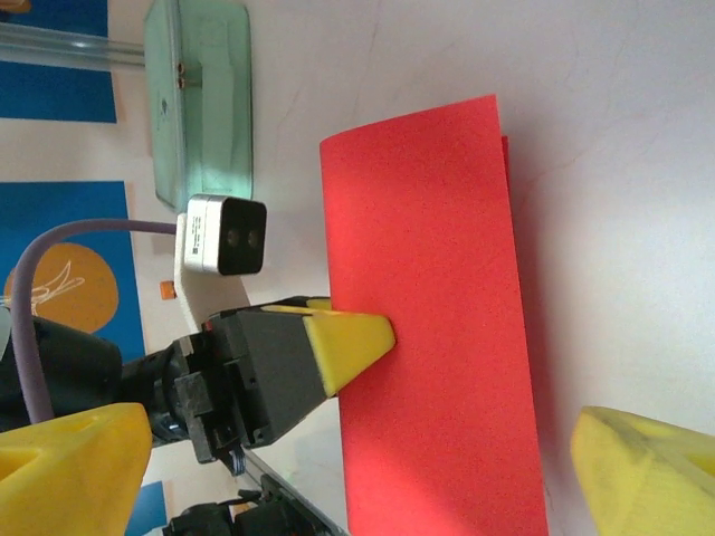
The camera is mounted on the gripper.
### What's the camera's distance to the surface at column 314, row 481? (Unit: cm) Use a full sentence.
From where the picture was taken, the surface at column 314, row 481 is about 47.4 cm away.

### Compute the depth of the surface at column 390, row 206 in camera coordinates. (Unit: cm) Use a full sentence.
The surface at column 390, row 206 sits 19.9 cm from the camera.

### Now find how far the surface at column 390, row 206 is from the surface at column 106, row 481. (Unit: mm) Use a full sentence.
A straight line from the surface at column 106, row 481 to the surface at column 390, row 206 would be 150 mm long.

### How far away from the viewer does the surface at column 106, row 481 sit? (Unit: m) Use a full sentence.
The surface at column 106, row 481 sits 0.080 m from the camera.

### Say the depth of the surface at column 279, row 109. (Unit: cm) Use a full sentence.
Looking through the camera, the surface at column 279, row 109 is about 44.8 cm away.

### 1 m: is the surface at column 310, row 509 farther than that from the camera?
No

